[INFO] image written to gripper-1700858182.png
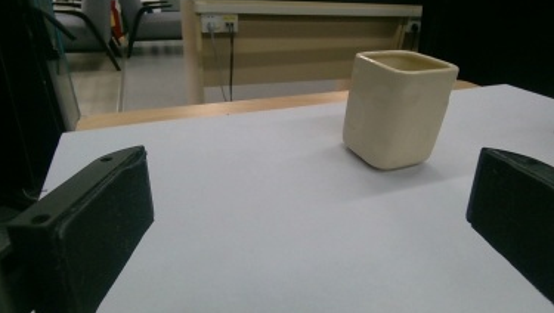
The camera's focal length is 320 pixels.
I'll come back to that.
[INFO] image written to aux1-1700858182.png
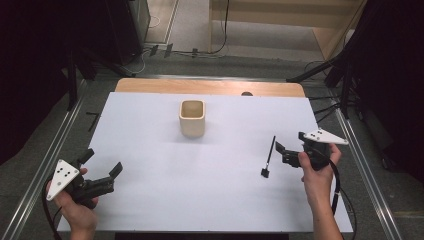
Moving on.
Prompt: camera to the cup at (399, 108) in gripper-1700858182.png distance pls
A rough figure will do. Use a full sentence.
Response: The range from the camera to the cup at (399, 108) in gripper-1700858182.png is 30 cm.

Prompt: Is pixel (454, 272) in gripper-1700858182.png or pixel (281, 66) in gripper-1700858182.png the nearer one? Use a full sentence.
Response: Of pixel (454, 272) in gripper-1700858182.png and pixel (281, 66) in gripper-1700858182.png, the one in front from the camera's view is pixel (454, 272) in gripper-1700858182.png.

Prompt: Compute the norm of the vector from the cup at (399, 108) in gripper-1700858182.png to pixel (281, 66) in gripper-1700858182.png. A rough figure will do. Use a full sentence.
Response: A straight line from the cup at (399, 108) in gripper-1700858182.png to pixel (281, 66) in gripper-1700858182.png would be 154 cm long.

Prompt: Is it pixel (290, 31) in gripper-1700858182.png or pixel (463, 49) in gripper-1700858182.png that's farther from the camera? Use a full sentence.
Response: In terms of distance to the camera, between pixel (290, 31) in gripper-1700858182.png and pixel (463, 49) in gripper-1700858182.png the larger belongs to pixel (290, 31) in gripper-1700858182.png.

